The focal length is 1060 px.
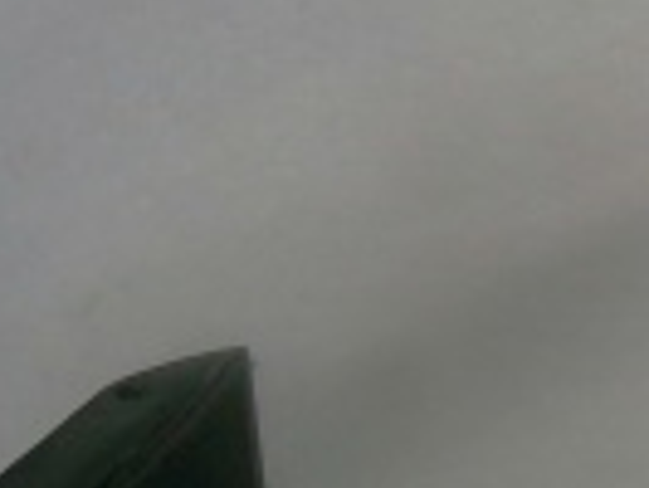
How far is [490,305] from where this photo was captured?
157 mm

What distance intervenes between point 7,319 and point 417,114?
0.217ft

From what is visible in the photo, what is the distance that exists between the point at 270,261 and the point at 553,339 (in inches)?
1.69

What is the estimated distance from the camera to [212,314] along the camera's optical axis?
0.537 ft

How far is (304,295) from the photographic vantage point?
161 millimetres

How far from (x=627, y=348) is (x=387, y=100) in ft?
0.166

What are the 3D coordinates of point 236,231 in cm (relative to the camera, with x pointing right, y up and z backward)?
(-1.2, 0.2, -16.1)

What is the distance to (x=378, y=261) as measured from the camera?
15.9 centimetres

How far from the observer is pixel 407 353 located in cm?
16.0

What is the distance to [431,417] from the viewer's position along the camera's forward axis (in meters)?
0.161

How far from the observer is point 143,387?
9.6 cm

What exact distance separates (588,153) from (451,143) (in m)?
0.020

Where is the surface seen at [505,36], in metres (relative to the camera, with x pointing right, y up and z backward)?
(0.026, 0.029, -0.151)

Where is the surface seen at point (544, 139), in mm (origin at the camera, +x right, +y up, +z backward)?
(32, 15, -152)

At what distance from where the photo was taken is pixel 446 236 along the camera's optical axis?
0.514 ft

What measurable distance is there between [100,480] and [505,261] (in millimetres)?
89

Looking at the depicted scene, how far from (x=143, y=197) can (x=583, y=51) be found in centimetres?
6.6

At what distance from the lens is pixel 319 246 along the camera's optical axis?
6.29 inches
